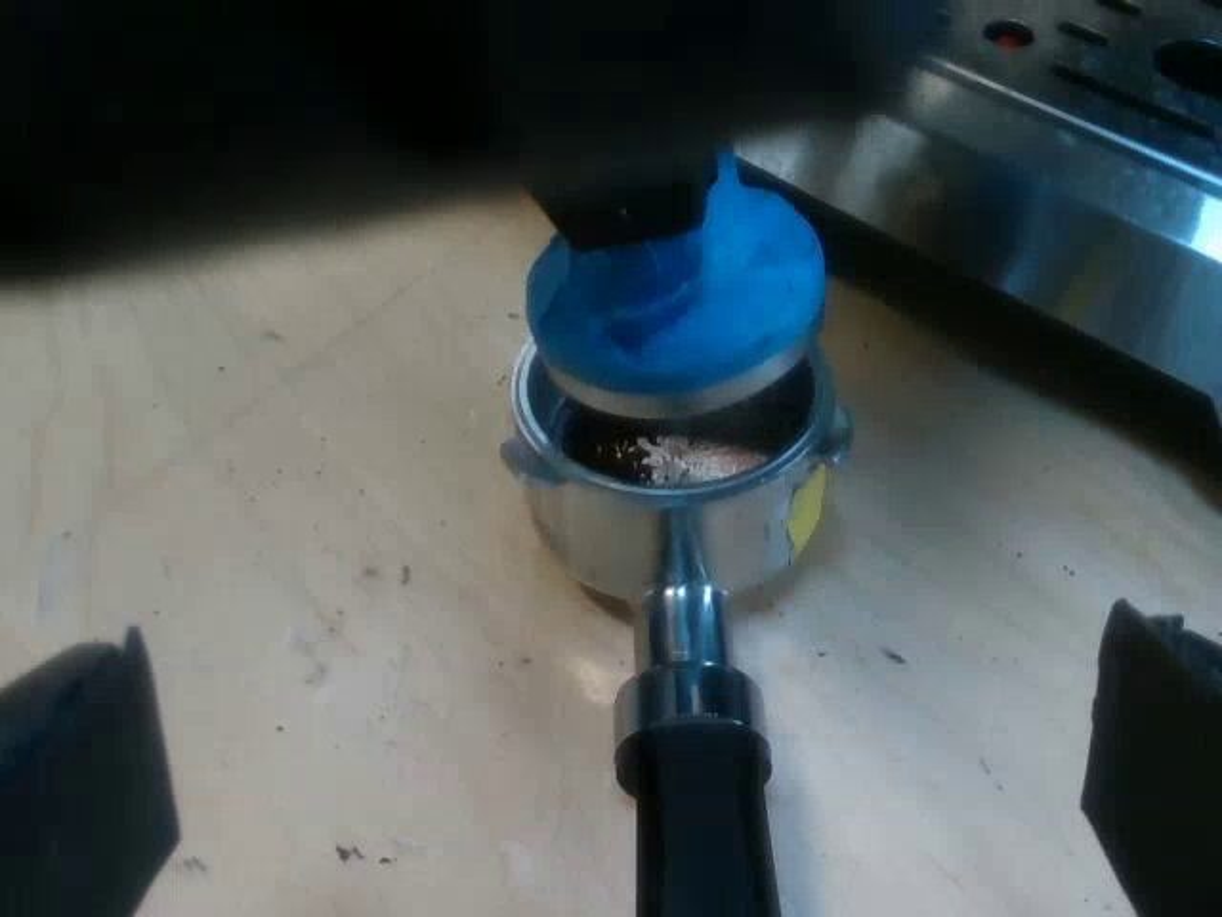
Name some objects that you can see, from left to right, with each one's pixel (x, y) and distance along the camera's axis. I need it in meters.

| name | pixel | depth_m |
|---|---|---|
| metal portafilter | [669, 518] | 0.198 |
| silver espresso machine | [1062, 159] | 0.231 |

